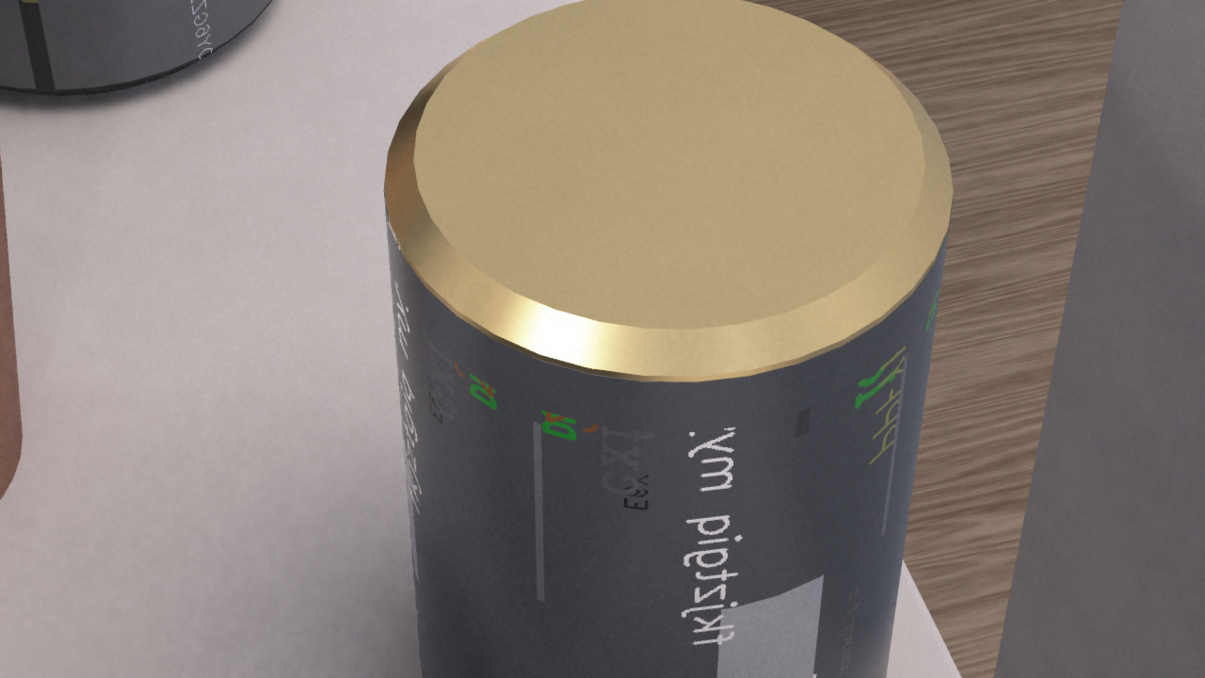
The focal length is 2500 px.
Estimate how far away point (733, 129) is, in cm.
32.6
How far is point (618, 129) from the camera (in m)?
0.326
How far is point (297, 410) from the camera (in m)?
0.441
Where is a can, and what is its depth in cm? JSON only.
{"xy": [663, 344], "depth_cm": 30.1}
